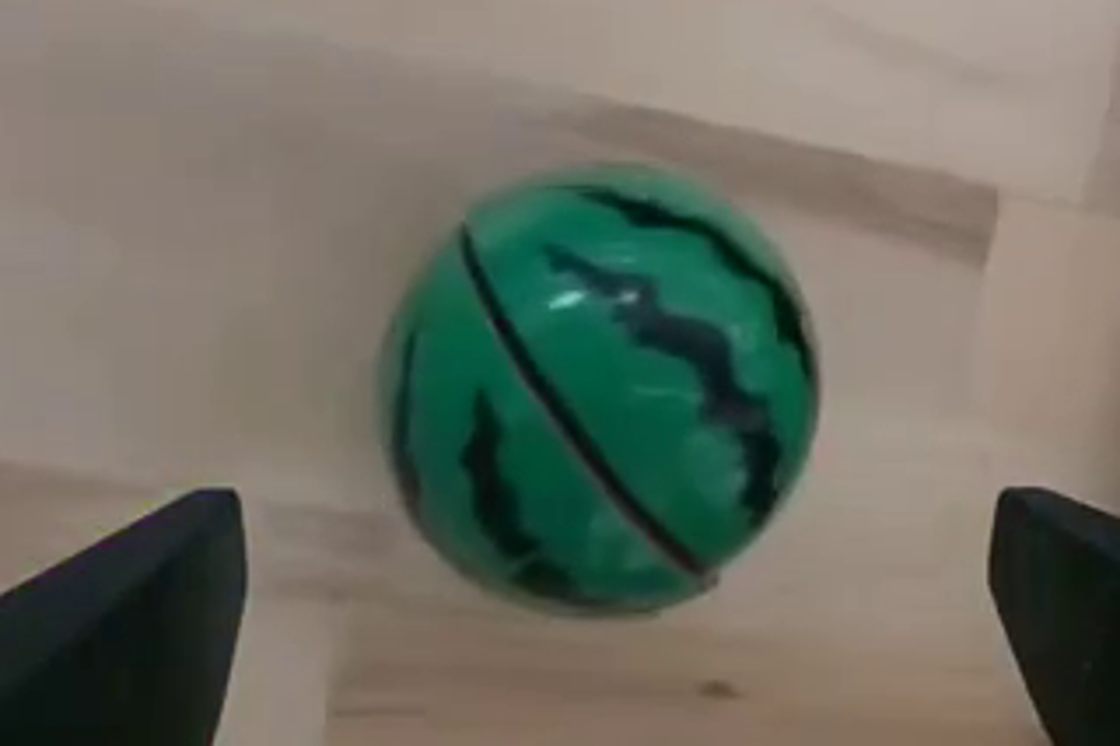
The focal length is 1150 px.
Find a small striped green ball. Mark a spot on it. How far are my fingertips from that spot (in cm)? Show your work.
Where the fingertips would meet: pixel (658, 535), depth ≈ 10.9 cm
Small striped green ball: pixel (603, 401), depth ≈ 13.6 cm
Forward = object depth - fingertip depth = 13.6 - 10.9 = 2.7 cm
Right of the fingertips ≈ -0.4 cm
Down from the fingertips ≈ -1.1 cm
Straight-line distance = sqrt(forward^2 + right^2 + down^2) = sqrt(2.7^2 + (-0.4)^2 + (-1.1)^2) = 2.9 cm
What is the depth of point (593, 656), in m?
0.199
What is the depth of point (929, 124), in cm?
20.0
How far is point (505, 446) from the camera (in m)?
0.138
